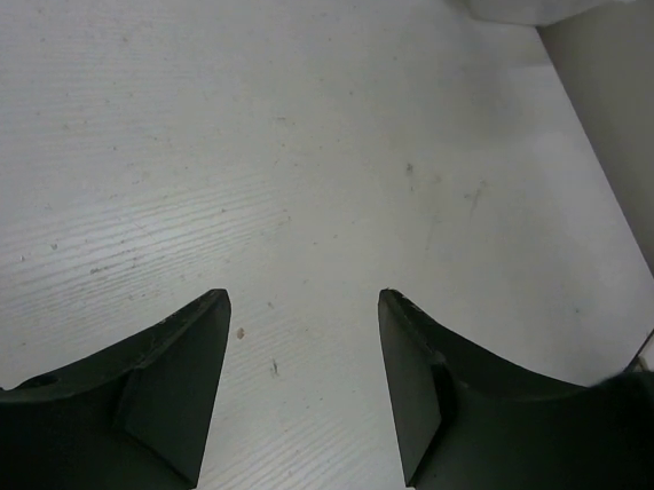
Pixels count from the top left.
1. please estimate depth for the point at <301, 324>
26.1 cm
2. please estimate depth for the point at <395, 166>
35.2 cm
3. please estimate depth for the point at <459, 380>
7.2 cm
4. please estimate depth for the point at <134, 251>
21.8 cm
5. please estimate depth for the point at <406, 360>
10.6 cm
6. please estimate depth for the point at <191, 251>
23.5 cm
